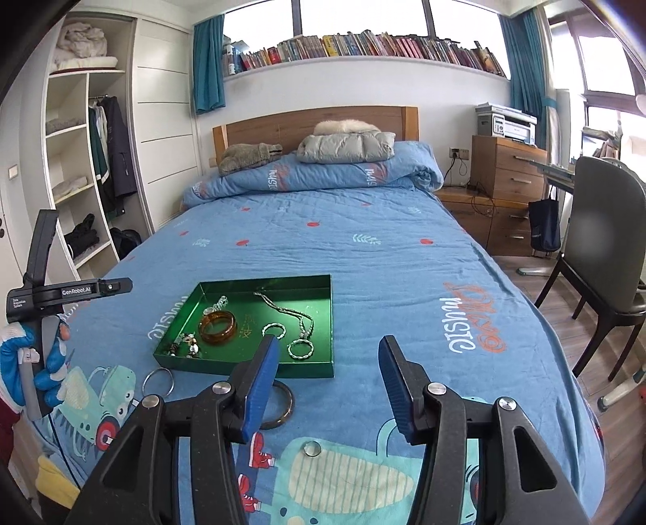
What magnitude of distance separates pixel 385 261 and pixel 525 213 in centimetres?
150.2

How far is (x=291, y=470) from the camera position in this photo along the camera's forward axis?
0.717 ft

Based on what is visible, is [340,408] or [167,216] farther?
[167,216]

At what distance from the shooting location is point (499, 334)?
355 millimetres

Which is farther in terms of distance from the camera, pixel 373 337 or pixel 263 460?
pixel 373 337

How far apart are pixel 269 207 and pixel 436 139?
4.453 ft

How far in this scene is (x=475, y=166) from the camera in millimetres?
1530

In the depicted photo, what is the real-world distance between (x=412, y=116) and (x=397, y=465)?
73.73 inches

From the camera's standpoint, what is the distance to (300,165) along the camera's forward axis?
130.2 cm

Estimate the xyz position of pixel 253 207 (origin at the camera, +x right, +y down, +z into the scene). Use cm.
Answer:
(-36.1, -32.6, 112.7)

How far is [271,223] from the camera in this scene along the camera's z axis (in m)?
0.920

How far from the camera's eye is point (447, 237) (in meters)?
0.726

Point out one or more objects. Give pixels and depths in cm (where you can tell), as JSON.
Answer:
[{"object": "printer", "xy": [506, 127], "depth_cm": 114.4}, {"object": "green tray", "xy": [319, 283], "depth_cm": 50.3}, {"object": "dark chair", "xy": [602, 259]}, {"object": "dark bangle", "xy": [283, 408]}, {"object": "chain necklace", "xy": [289, 310]}, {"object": "silver bangle", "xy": [158, 380]}]

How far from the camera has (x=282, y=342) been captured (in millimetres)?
390

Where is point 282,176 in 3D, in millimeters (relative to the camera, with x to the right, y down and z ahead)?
(-261, -556, 1306)

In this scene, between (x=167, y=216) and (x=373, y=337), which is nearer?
(x=373, y=337)

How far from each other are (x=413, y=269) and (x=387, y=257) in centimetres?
8.7

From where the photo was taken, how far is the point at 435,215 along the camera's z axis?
946mm
